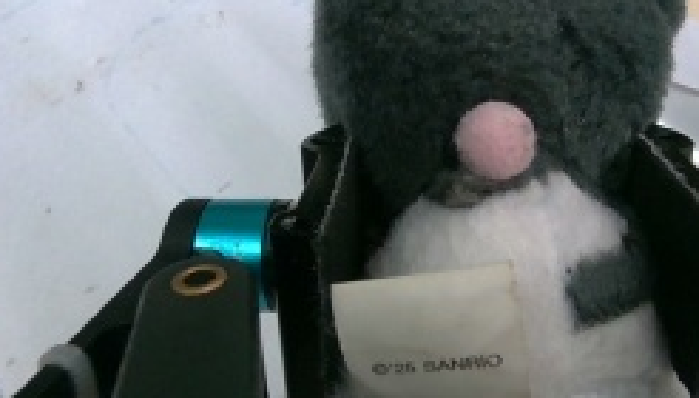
Depth reading at pixel (240, 285)? Tell me briefly. Answer: I'd estimate 7.0 centimetres.
Distance, pixel (672, 345) to pixel (240, 285)? Tell me briefly. Answer: Roughly 5.5 centimetres in a straight line.
How far away does pixel (672, 345) sit from the point where this was shot? Tell me briefly. Answer: Depth: 7.7 centimetres.
In this picture, how far from the camera is pixel (257, 265)? Tell me briefly. Answer: Roughly 8.0 centimetres.
How do pixel (285, 58) and pixel (524, 86) compare, which is closer to the camera? Tell me briefly. Answer: Should be pixel (524, 86).
